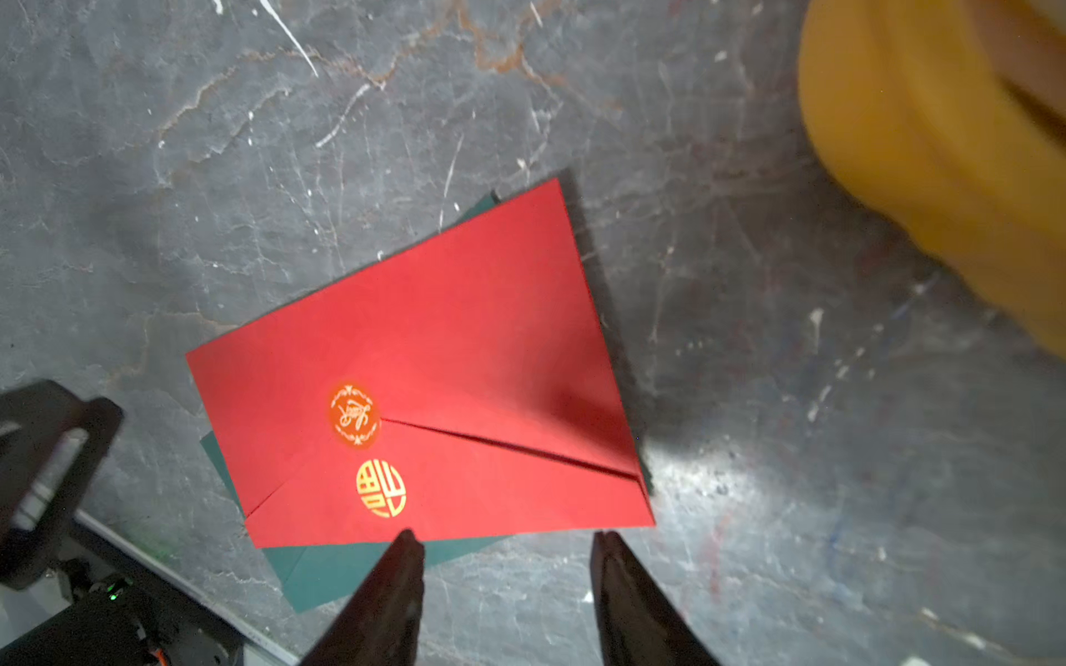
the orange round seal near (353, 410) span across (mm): 26
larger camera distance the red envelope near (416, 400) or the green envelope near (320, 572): green envelope
